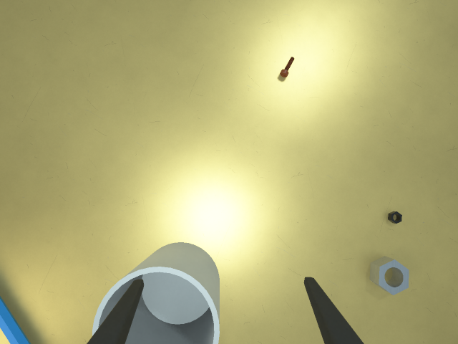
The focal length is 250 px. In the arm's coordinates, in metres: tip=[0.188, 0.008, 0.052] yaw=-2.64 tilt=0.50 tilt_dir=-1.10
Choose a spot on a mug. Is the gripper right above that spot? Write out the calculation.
Mug: at (171, 297)
Where the gripper would land: (222, 242)
Gap right in the picture ~ -0.044 m
Gap up in the picture ~ -0.044 m
Picture right, in the arm's axes = (cos(yaw), sin(yaw)) = (cos(-2.64), sin(-2.64)) = (-0.877, -0.481)
Picture up, in the arm's axes = (-sin(yaw), cos(yaw)) = (0.481, -0.877)
Move = gap right * picture right + gap up * picture up = -0.044 * (-0.877, -0.481) + (-0.044) * (0.481, -0.877) = (0.017, 0.060) m
Goal = tip + move = (0.188, 0.008) + (0.017, 0.060) = (0.205, 0.068) m
Distance to move = sqrt(0.017**2 + 0.060**2) = 0.062 m
Lined up (within 0.02 m)? 0.062 >= 0.02, so no
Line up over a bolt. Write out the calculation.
Bolt: at (285, 71)
Where the gripper would land: (222, 242)
Gap right in the picture ~ 0.060 m
Gap up in the picture ~ 0.157 m
Picture right, in the arm's axes = (cos(yaw), sin(yaw)) = (cos(-2.64), sin(-2.64)) = (-0.877, -0.481)
Picture up, in the arm's axes = (-sin(yaw), cos(yaw)) = (0.481, -0.877)
Move = gap right * picture right + gap up * picture up = 0.060 * (-0.877, -0.481) + 0.157 * (0.481, -0.877) = (0.023, -0.167) m
Goal = tip + move = (0.188, 0.008) + (0.023, -0.167) = (0.211, -0.159) m
Distance to move = sqrt(0.023**2 + (-0.167)**2) = 0.169 m
Lined up already (within 0.02 m)? 0.169 >= 0.02, so no
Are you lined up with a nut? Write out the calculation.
Nut: at (396, 278)
Where the gripper would land: (222, 242)
Gap right in the picture ~ 0.153 m
Gap up in the picture ~ -0.033 m
Picture right, in the arm's axes = (cos(yaw), sin(yaw)) = (cos(-2.64), sin(-2.64)) = (-0.877, -0.481)
Picture up, in the arm's axes = (-sin(yaw), cos(yaw)) = (0.481, -0.877)
Move = gap right * picture right + gap up * picture up = 0.153 * (-0.877, -0.481) + (-0.033) * (0.481, -0.877) = (-0.150, -0.045) m
Goal = tip + move = (0.188, 0.008) + (-0.150, -0.045) = (0.038, -0.037) m
Distance to move = sqrt((-0.150)**2 + (-0.045)**2) = 0.157 m
Lined up (within 0.02 m)? 0.157 >= 0.02, so no
